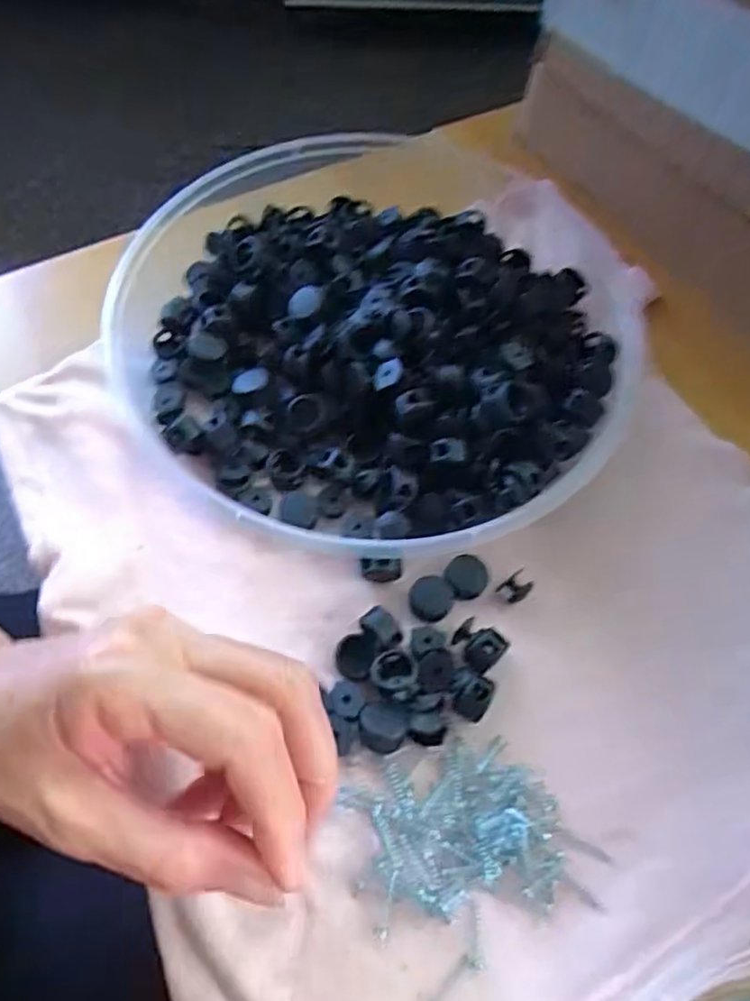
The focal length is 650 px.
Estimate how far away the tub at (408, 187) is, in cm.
30.8
